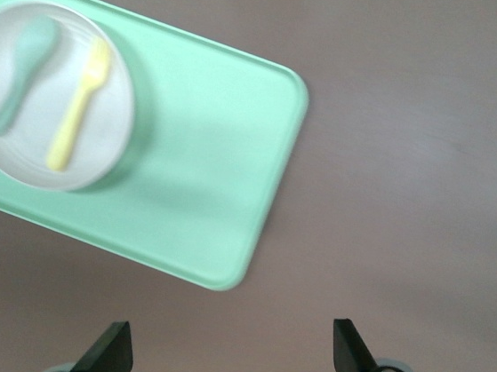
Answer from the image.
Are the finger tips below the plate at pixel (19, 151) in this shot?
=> yes
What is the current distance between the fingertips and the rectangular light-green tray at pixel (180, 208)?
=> around 257 millimetres
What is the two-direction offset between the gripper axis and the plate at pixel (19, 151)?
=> 264 millimetres to the left; 90 millimetres up
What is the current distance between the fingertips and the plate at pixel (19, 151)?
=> around 375 millimetres
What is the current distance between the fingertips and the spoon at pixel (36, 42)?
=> around 364 millimetres
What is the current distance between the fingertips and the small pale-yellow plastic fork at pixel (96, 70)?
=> around 327 millimetres
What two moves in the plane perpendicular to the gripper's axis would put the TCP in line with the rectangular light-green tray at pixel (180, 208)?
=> 74 millimetres to the left; 24 millimetres up
